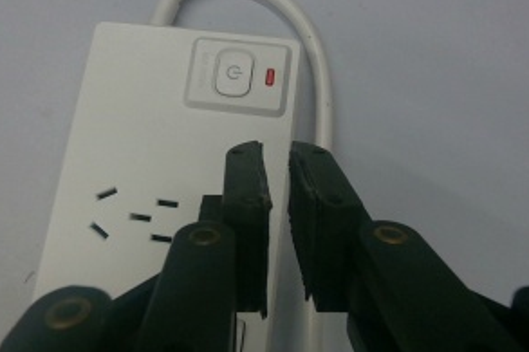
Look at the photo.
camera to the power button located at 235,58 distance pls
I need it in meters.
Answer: Its depth is about 0.150 meters.
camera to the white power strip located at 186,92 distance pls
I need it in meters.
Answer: Its depth is about 0.150 meters.
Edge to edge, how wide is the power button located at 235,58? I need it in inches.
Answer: roughly 0.5 inches
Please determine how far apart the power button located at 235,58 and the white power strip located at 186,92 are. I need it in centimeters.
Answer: Just about 2.3 centimeters.
